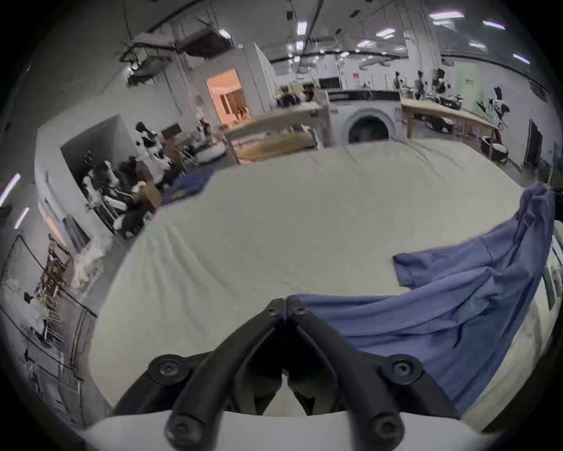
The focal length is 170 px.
What's the 3D distance point (370,240) to point (252,83) in m?
Answer: 6.18 m
Which is closer: point (300,252), point (162,117)?
Answer: point (300,252)
distance camera point (252,83)
Measure in m.
Answer: 4.15 m
